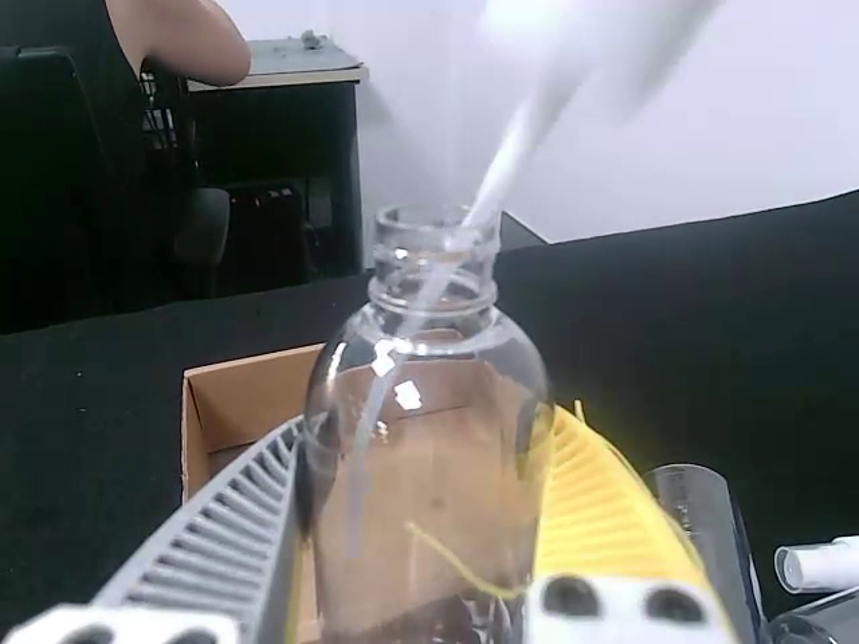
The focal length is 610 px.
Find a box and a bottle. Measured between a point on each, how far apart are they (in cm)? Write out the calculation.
Box: at (236, 401), depth ≈ 31.3 cm
Bottle: at (422, 509), depth ≈ 9.7 cm
Offset across the image ≈ 9.3 cm
Depth offset = 31.3 - 9.7 = 21.6 cm
Distance = sqrt(offset across the image^2 + depth offset^2) = sqrt(9.3^2 + 21.6^2) = 23.5 cm
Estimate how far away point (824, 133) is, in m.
0.677
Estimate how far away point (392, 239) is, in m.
0.097
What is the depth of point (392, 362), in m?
0.097
